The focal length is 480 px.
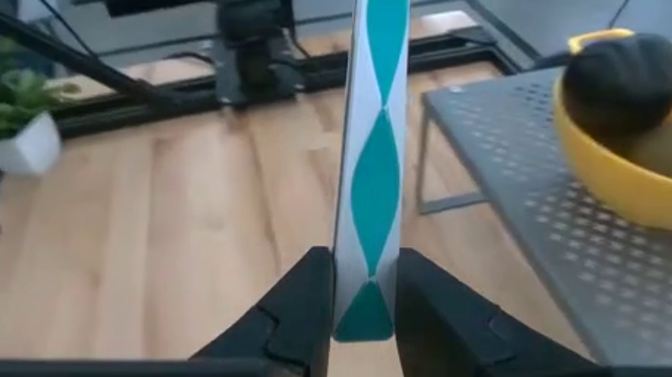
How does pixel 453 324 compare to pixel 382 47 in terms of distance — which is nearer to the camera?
pixel 453 324

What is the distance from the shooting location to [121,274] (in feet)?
1.63

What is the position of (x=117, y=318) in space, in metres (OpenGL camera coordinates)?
(-0.211, -0.126, -0.456)

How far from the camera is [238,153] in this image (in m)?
0.63

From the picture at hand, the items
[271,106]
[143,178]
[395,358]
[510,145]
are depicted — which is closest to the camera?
[510,145]

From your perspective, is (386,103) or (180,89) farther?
(180,89)

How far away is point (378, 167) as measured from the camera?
97mm

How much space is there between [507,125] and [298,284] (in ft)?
1.15

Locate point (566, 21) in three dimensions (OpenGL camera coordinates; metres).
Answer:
(1.288, 0.936, -2.686)

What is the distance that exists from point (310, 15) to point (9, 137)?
2595 millimetres

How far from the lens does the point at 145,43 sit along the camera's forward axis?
8.916 feet

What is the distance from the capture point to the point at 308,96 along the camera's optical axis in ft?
2.36

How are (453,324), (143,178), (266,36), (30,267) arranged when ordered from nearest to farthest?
1. (453,324)
2. (30,267)
3. (143,178)
4. (266,36)

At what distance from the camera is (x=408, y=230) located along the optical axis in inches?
20.51

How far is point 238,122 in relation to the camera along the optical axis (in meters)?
0.68

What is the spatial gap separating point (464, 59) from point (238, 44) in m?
0.35

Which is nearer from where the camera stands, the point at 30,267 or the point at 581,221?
the point at 581,221

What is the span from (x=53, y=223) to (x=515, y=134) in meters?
0.51

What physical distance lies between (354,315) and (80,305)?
461mm

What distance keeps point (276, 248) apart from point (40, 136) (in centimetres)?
35.3

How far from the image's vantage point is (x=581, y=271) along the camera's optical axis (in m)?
0.29

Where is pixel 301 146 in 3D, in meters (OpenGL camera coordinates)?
(-0.046, 0.056, -0.634)

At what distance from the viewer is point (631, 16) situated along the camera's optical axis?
2680 mm
